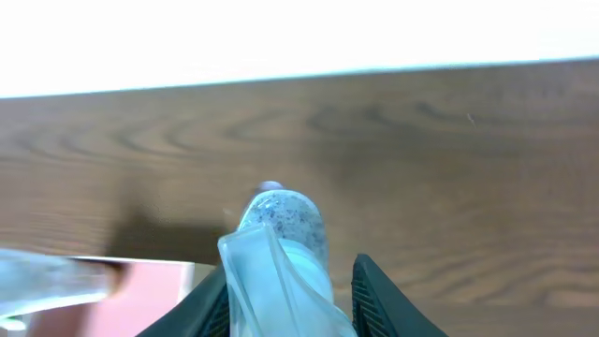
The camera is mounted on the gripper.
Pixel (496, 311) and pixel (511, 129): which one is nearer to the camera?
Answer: pixel (496, 311)
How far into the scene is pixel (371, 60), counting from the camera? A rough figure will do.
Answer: 473 millimetres
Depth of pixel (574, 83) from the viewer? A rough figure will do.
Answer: 448 millimetres
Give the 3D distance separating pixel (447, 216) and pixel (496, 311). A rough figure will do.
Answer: 121 millimetres
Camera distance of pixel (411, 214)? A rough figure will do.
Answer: 412 millimetres
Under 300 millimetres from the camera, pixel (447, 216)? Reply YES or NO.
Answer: NO
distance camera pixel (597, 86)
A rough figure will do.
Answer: 441 millimetres
